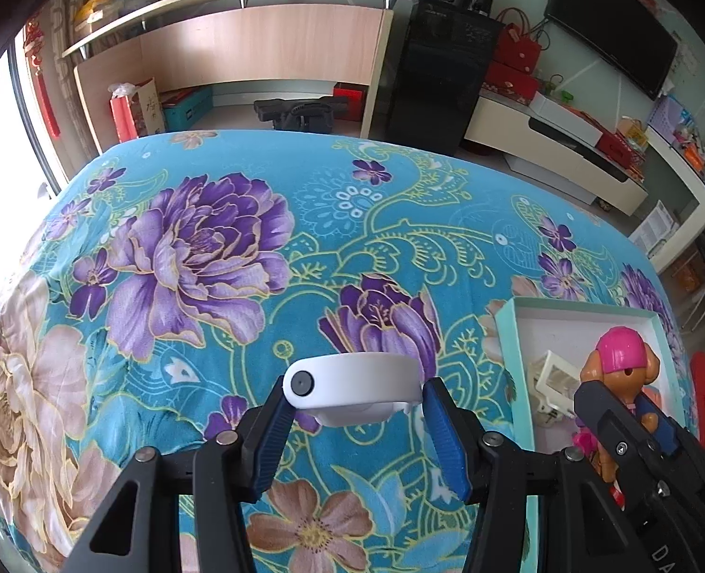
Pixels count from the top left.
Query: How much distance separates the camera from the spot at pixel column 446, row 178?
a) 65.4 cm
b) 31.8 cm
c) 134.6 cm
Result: b
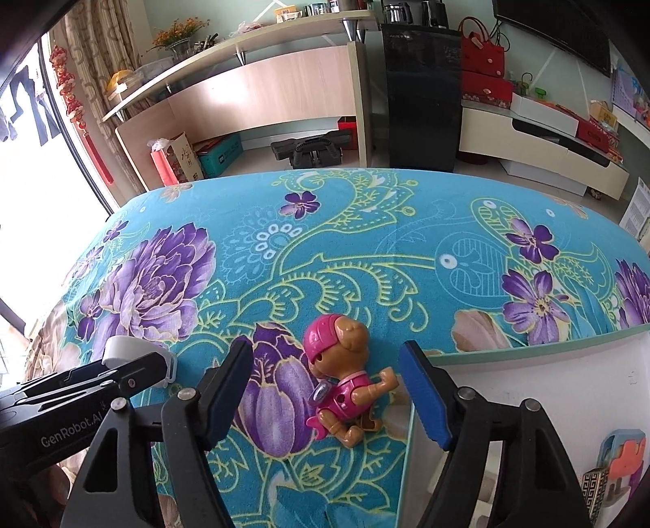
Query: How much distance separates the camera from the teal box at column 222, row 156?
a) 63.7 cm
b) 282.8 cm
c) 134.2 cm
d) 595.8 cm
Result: c
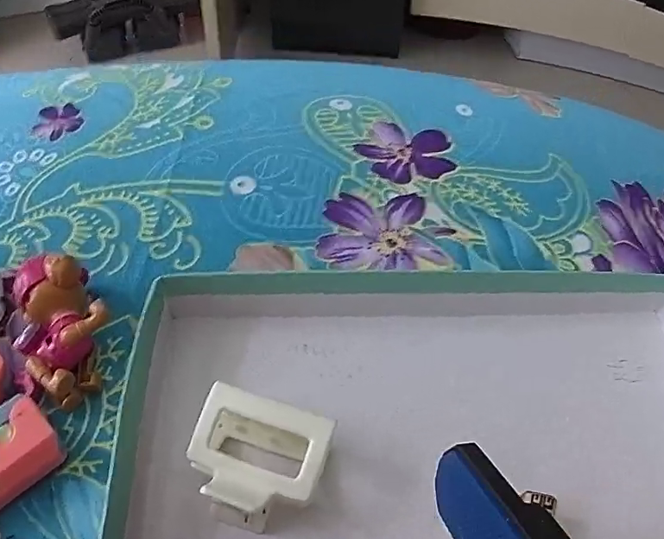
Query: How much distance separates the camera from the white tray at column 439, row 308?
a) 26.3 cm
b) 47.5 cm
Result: a
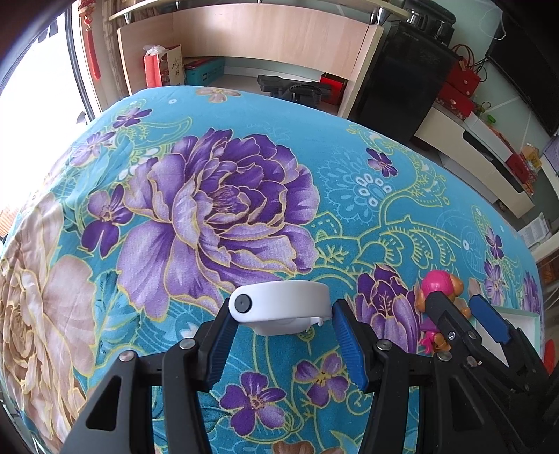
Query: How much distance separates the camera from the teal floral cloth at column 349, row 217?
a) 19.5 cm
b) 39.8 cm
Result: a
